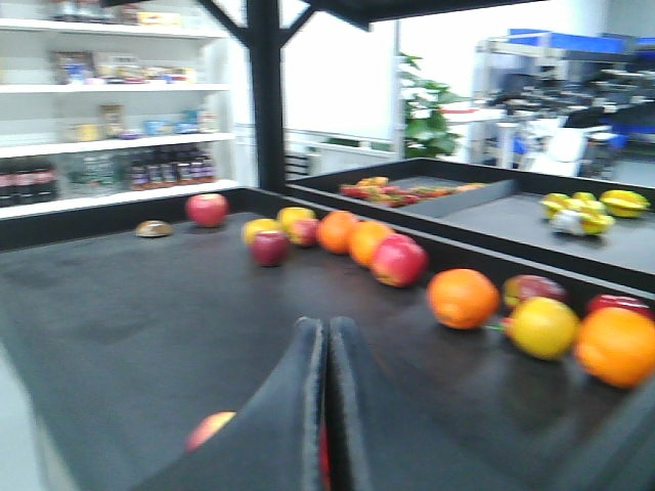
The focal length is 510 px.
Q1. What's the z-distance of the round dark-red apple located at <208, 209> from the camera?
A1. 127.6 cm

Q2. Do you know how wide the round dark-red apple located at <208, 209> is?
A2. 10.6 cm

